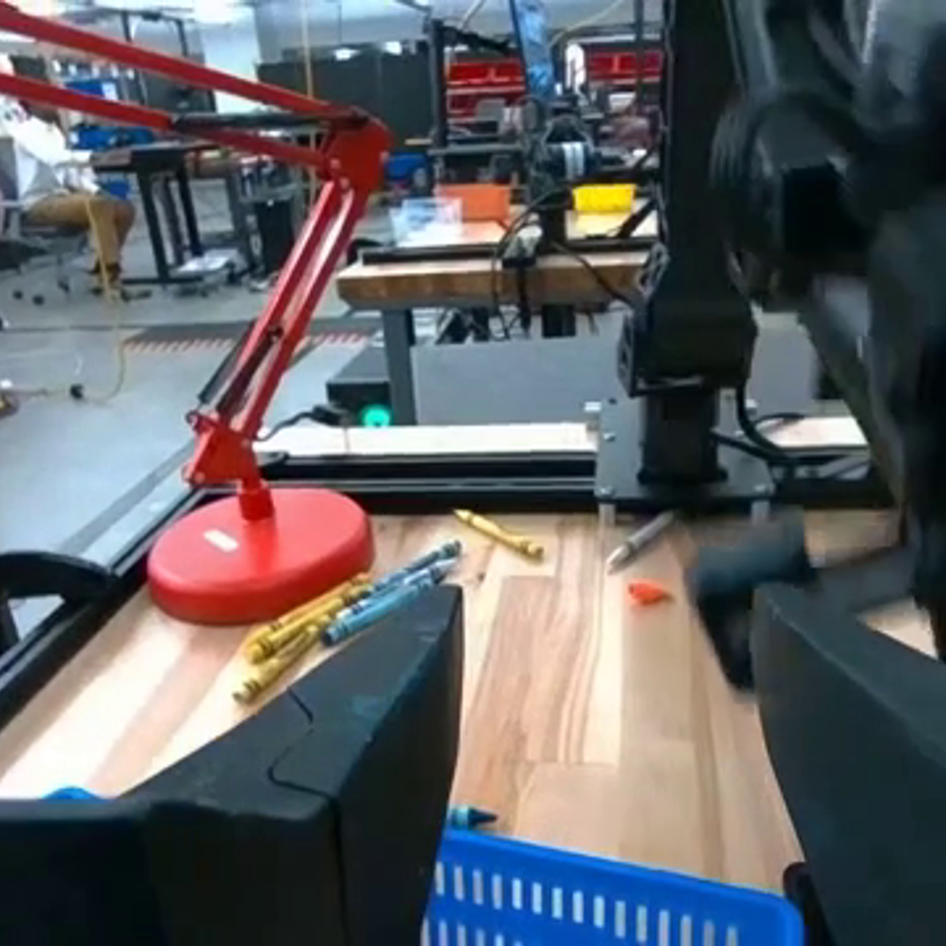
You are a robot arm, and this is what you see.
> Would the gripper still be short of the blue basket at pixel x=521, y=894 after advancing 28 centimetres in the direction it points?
no
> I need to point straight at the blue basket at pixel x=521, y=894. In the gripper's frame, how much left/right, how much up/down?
left by 1.5 centimetres / down by 17.2 centimetres
